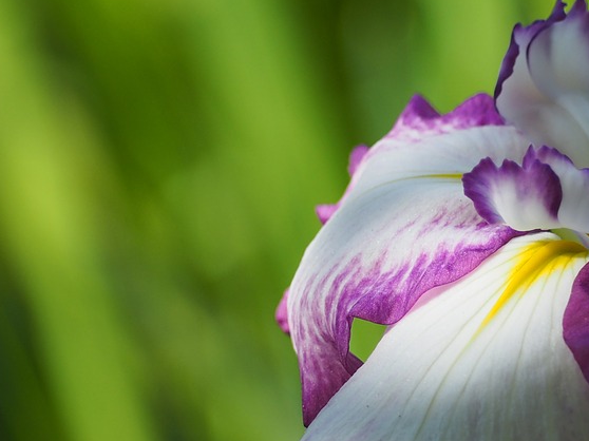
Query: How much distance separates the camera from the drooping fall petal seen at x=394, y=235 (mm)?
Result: 284
